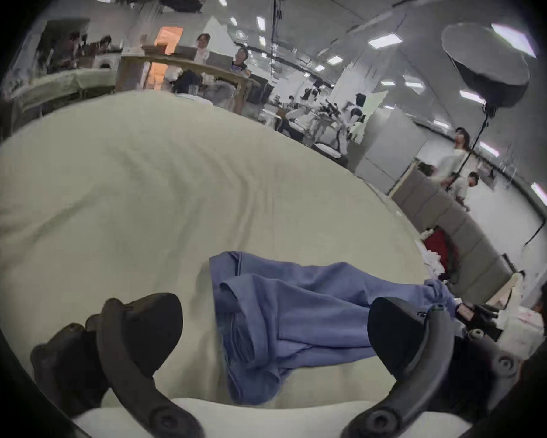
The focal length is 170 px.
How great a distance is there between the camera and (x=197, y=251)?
0.590 ft

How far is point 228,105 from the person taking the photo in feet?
7.034

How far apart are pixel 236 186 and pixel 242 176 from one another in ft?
0.160

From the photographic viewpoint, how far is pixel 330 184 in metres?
0.610

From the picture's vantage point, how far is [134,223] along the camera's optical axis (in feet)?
0.524

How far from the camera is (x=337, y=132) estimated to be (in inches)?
107.14

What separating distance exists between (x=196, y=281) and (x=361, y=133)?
3945 millimetres

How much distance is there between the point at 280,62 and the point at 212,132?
26.682 feet

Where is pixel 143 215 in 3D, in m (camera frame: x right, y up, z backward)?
(-0.159, 0.003, -0.174)

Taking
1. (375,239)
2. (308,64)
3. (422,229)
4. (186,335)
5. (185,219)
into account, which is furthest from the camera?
(308,64)

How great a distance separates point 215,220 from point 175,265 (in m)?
0.088

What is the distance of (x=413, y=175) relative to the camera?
1.056 m

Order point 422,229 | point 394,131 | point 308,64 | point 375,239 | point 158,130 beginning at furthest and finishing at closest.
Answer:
point 308,64 → point 394,131 → point 422,229 → point 375,239 → point 158,130

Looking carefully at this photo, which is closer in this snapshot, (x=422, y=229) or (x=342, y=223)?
(x=342, y=223)

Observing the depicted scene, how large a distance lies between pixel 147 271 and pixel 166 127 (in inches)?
16.84

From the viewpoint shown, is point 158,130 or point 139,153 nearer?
point 139,153

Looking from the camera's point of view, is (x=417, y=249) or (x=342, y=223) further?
(x=417, y=249)

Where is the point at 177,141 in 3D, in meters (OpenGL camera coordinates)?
(-0.232, 0.185, -0.348)

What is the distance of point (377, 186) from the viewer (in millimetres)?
3139

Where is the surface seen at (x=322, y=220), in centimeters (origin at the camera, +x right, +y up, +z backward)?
(10.6, -0.3, -36.9)

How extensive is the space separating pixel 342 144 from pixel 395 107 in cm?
130.4

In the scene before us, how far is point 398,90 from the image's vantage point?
5068 mm

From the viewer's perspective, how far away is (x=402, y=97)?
533.6 cm
